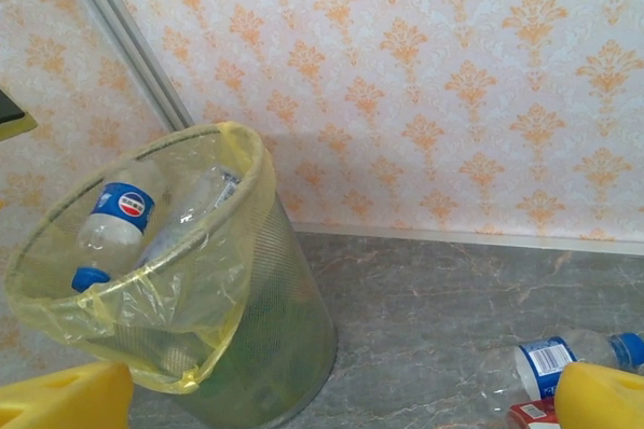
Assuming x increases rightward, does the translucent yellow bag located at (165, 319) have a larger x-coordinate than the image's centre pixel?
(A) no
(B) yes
A
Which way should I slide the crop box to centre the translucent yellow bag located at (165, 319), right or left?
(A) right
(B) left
B
